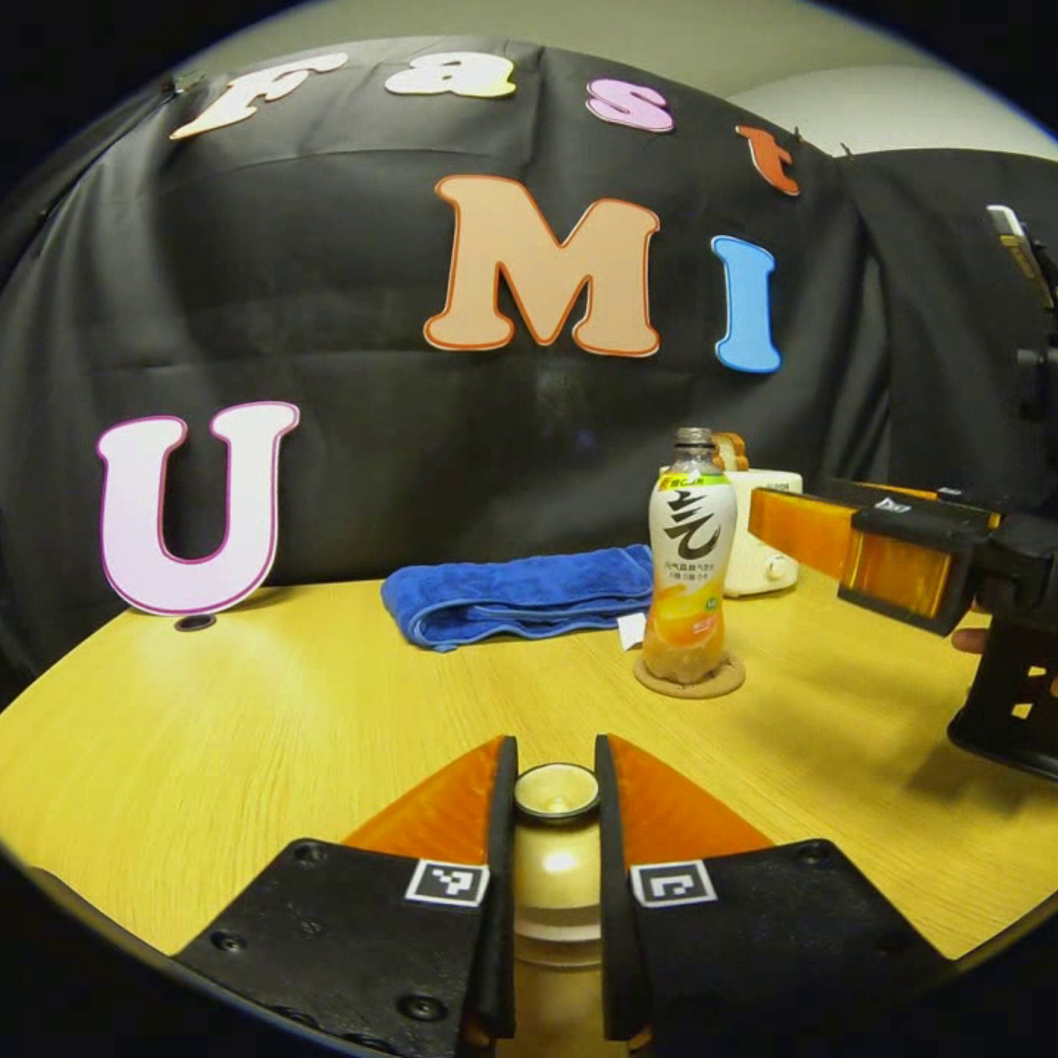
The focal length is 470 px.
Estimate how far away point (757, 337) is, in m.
0.703
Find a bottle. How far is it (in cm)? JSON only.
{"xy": [695, 501], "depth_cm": 28.6}
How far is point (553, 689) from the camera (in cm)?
33.5
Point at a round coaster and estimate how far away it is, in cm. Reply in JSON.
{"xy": [728, 678], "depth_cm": 33.2}
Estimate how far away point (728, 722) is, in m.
0.277
